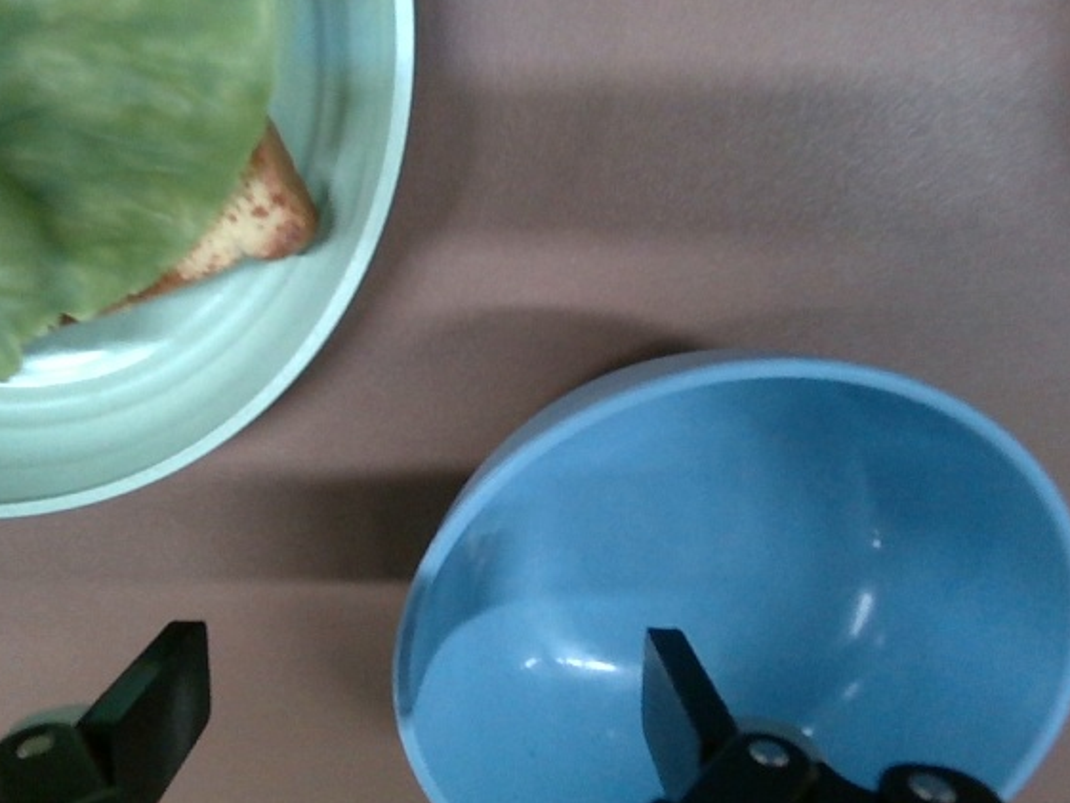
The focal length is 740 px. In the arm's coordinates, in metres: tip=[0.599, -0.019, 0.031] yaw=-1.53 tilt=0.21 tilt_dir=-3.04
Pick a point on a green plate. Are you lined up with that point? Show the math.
Green plate: pixel (126, 397)
Going straight down, the gripper lands at: (427, 667)
Error right in the picture ~ -0.070 m
Error up in the picture ~ 0.056 m
Picture right, in the arm's axes = (cos(yaw), sin(yaw)) = (cos(-1.53), sin(-1.53)) = (0.041, -0.999)
Picture up, in the arm's axes = (-sin(yaw), cos(yaw)) = (0.999, 0.041)
Move = error right * picture right + error up * picture up = -0.070 * (0.041, -0.999) + 0.056 * (0.999, 0.041) = (0.053, 0.072) m
Target = tip + move = (0.599, -0.019) + (0.053, 0.072) = (0.652, 0.053) m
Length of the move = sqrt(0.053**2 + 0.072**2) = 0.089 m
Lined up (within 0.02 m)? 0.089 >= 0.02, so no
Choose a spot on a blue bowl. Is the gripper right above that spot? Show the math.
Blue bowl: pixel (859, 552)
Going straight down, the gripper lands at: (427, 667)
Error right in the picture ~ 0.107 m
Error up in the picture ~ 0.013 m
Picture right, in the arm's axes = (cos(yaw), sin(yaw)) = (cos(-1.53), sin(-1.53)) = (0.041, -0.999)
Picture up, in the arm's axes = (-sin(yaw), cos(yaw)) = (0.999, 0.041)
Move = error right * picture right + error up * picture up = 0.107 * (0.041, -0.999) + 0.013 * (0.999, 0.041) = (0.017, -0.106) m
Target = tip + move = (0.599, -0.019) + (0.017, -0.106) = (0.616, -0.125) m
Length of the move = sqrt(0.017**2 + (-0.106)**2) = 0.107 m
Lined up (within 0.02 m)? 0.107 >= 0.02, so no
